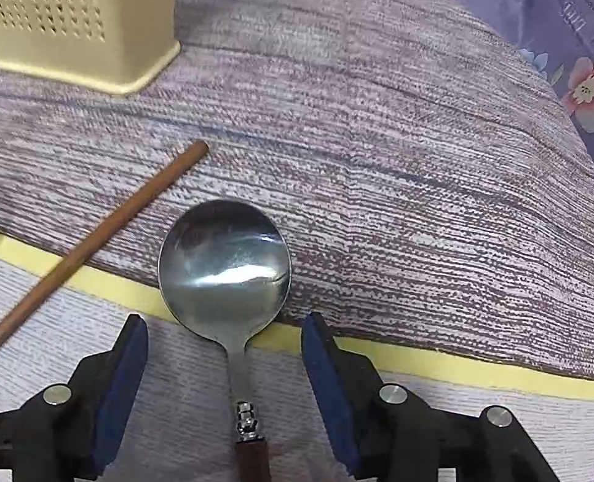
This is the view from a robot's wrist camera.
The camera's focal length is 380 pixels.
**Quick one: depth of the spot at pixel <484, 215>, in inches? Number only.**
7.0

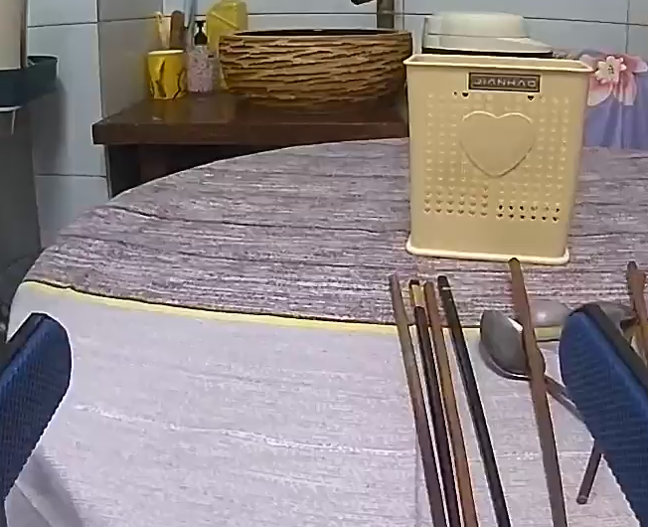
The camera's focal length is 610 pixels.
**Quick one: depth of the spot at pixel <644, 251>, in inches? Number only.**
18.5

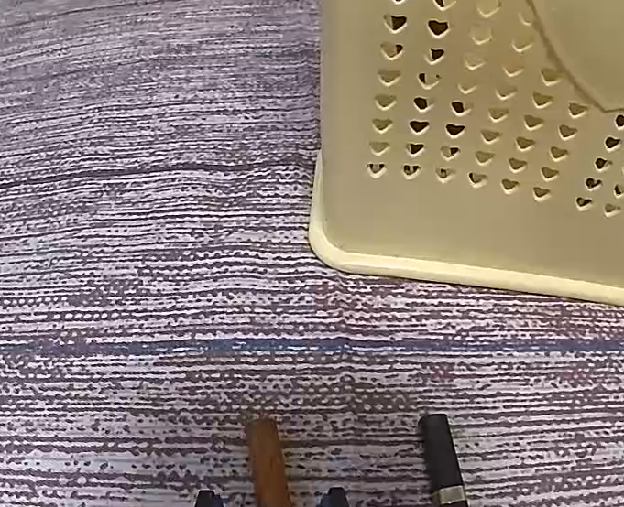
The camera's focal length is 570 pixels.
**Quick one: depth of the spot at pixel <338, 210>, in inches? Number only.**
6.2

